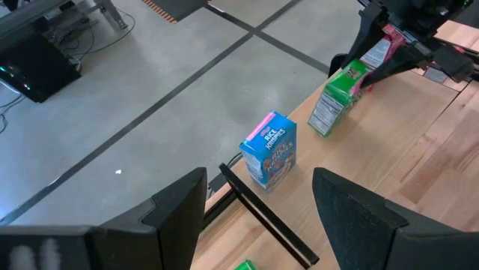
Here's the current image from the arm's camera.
Would someone who claims the green cereal box at (341, 94) lies left of the image centre be mistaken? yes
If the robot grabbed at the view's centre and missed the green cereal box at (341, 94), which way should the next attempt move, right or left? right
